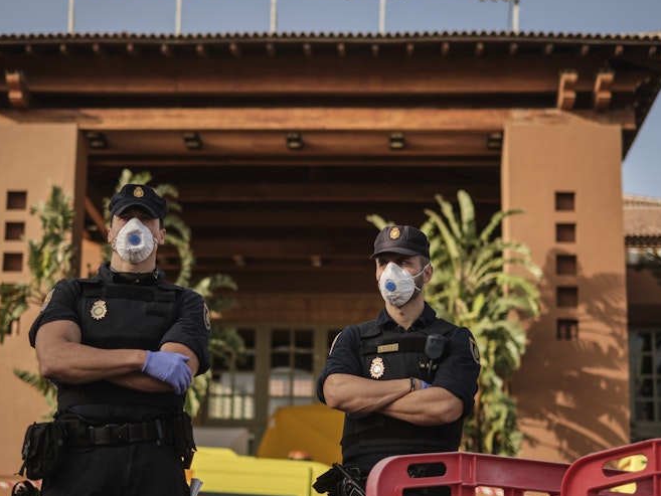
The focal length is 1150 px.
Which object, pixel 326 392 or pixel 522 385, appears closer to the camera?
pixel 326 392

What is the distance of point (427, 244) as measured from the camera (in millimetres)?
5303

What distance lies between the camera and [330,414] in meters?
15.5

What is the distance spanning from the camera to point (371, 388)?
4.92 metres

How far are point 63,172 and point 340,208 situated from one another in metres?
6.47

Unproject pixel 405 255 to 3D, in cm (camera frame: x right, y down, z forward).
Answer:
(34, 3, 519)

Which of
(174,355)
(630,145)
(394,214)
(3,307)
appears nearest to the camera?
(174,355)

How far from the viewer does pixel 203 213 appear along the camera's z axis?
67.2 feet

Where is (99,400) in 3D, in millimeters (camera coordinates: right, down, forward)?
(-951, 628, 4681)

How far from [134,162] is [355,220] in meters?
4.52

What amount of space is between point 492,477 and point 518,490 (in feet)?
0.45

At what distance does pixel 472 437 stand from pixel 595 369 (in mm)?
1823

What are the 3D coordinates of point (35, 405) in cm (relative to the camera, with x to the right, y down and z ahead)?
(-377, 202, 1456)

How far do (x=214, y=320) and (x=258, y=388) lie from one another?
1561 mm

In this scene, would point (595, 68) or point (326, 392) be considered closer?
point (326, 392)

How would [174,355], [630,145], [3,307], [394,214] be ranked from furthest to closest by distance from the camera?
[394,214] > [630,145] > [3,307] > [174,355]

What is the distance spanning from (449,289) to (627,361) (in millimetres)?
2434

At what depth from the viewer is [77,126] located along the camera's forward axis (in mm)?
15505

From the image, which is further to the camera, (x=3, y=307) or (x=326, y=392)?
(x=3, y=307)

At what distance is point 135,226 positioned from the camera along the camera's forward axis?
4.91 meters

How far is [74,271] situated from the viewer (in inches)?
580

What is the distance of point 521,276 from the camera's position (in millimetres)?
14757

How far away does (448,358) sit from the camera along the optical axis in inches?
199
